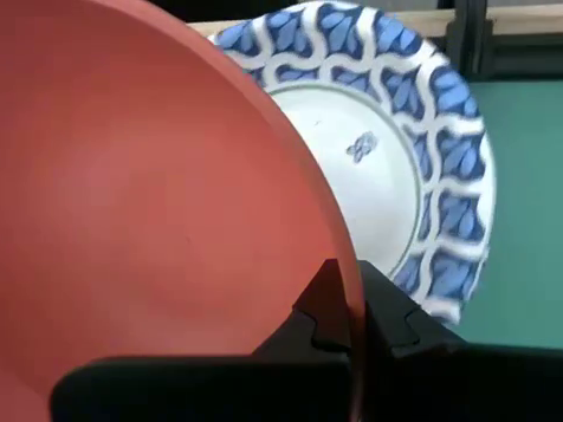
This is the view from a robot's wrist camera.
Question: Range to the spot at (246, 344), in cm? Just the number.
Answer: 12.7

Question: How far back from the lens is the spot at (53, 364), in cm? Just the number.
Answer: 14.2

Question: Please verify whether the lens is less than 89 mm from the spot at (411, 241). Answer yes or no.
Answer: no

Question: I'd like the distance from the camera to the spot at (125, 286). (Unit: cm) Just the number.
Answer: 14.1

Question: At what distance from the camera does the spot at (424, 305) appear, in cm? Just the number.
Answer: 16.3

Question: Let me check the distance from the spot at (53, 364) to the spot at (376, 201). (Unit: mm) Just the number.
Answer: 159

